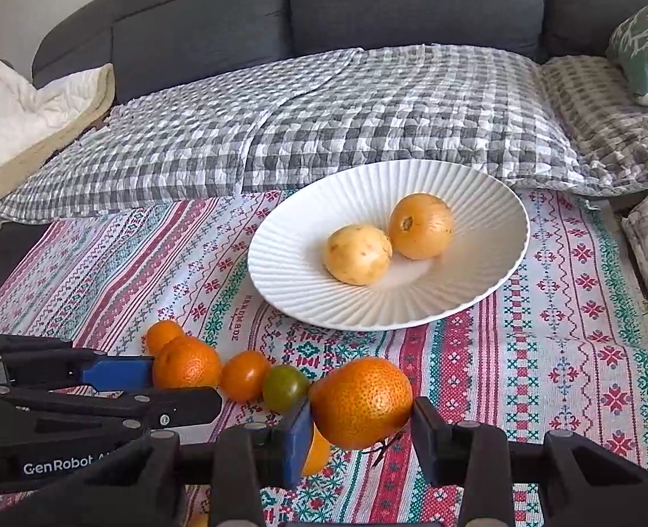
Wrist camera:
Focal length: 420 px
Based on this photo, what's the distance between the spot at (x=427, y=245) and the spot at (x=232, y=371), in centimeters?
About 16.4 centimeters apart.

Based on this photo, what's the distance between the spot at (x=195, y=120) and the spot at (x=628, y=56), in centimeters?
About 59.5 centimeters apart.

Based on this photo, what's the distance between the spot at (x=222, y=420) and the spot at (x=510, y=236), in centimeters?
About 23.4 centimeters apart.

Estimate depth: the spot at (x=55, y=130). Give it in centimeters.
About 103.8 centimeters.

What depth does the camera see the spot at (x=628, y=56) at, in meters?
Estimated at 0.371 meters.

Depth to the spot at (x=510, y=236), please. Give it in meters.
The spot at (x=510, y=236) sits about 0.279 meters away.

